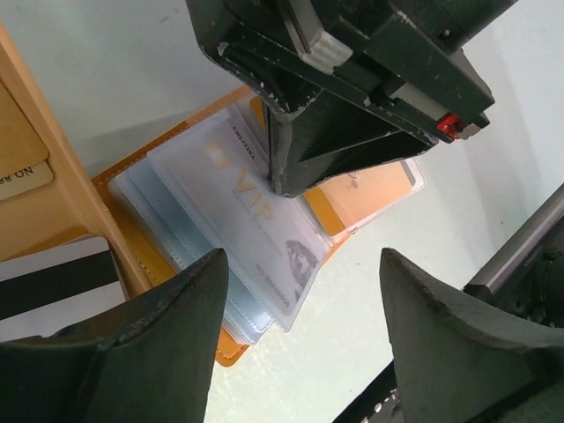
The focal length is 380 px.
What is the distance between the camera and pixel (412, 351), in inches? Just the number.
4.0

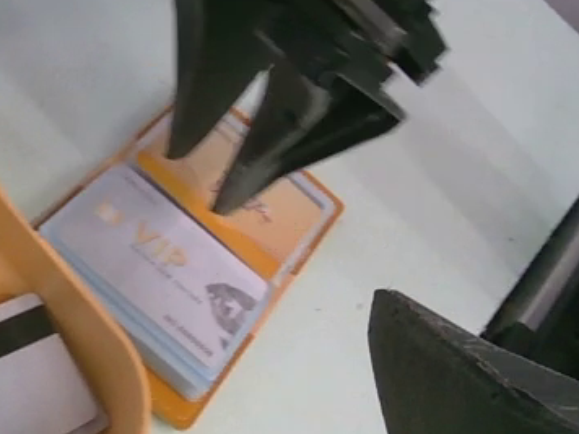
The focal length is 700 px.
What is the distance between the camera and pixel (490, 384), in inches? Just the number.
3.8

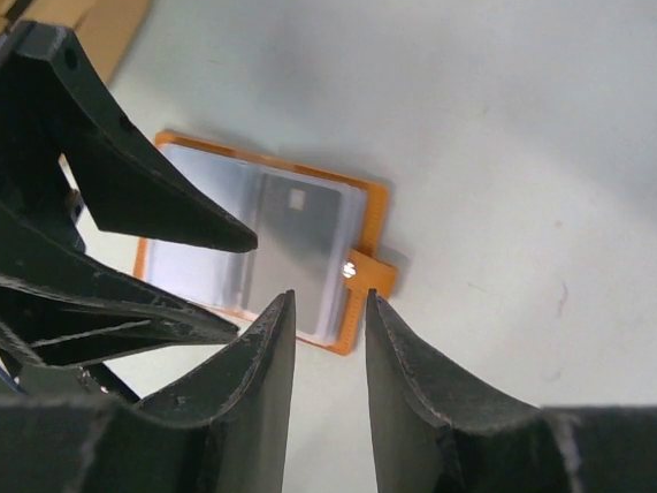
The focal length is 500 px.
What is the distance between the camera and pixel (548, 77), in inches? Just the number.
9.5

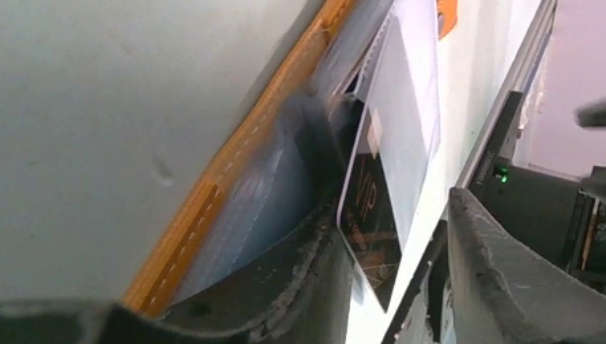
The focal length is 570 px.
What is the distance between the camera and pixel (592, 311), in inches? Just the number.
2.6

